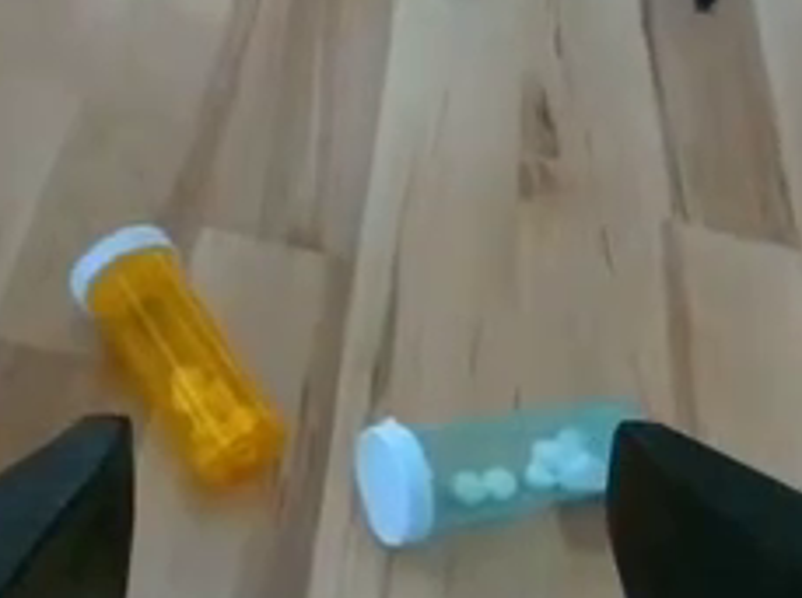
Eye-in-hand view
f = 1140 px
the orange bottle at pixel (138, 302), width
2.5 cm
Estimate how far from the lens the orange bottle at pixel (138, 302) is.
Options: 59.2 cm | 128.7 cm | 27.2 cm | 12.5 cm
27.2 cm
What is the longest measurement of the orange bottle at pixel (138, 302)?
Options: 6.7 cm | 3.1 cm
6.7 cm
